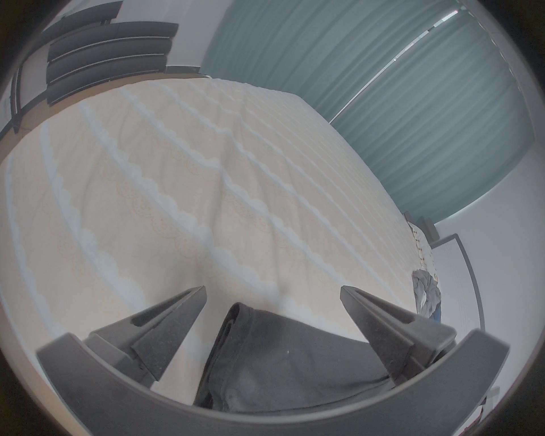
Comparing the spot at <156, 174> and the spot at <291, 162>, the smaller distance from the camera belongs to the spot at <156, 174>.
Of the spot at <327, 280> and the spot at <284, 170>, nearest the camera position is the spot at <327, 280>.
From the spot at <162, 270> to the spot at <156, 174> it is 10.2 cm.
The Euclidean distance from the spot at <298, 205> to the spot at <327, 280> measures 12.1 cm.
